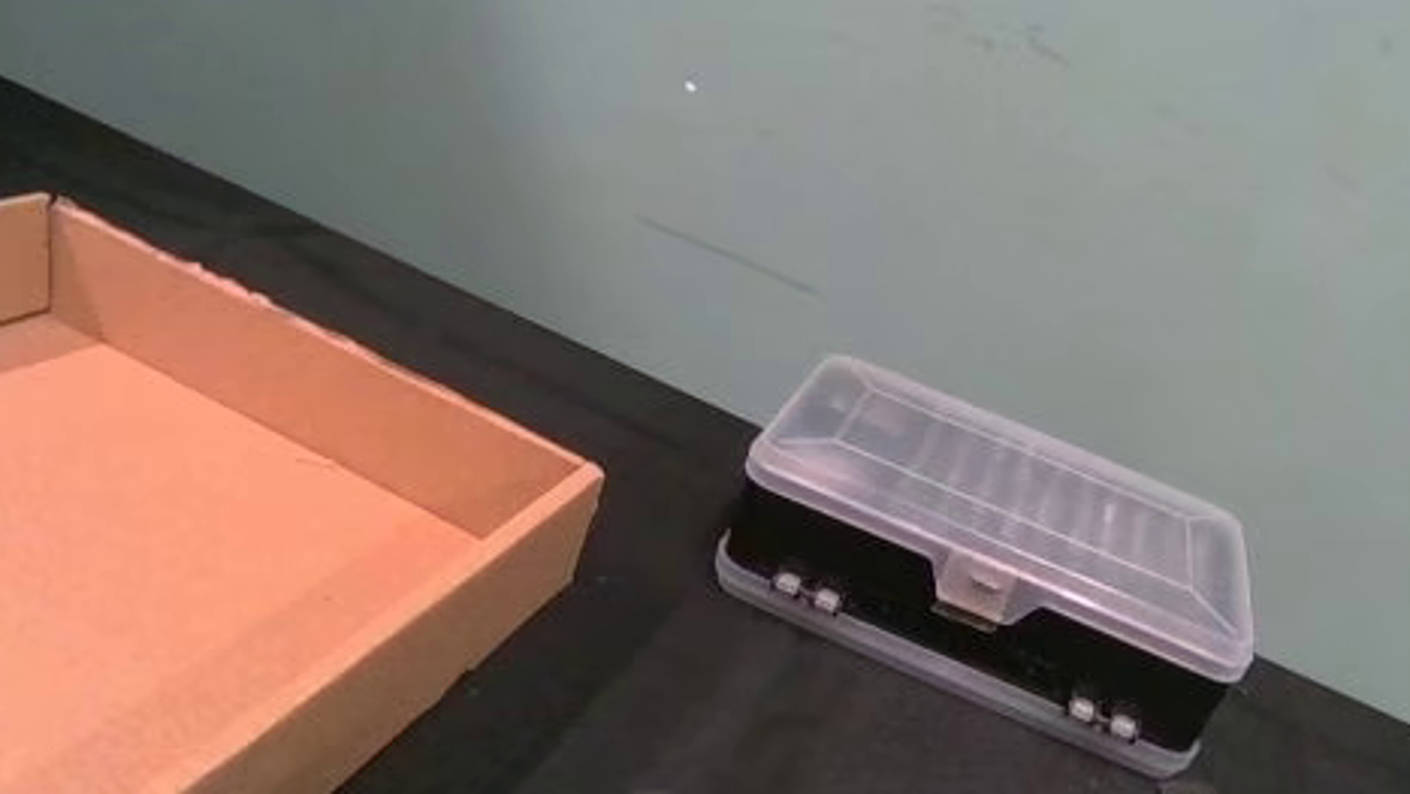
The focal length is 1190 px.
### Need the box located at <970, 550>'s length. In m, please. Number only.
0.152

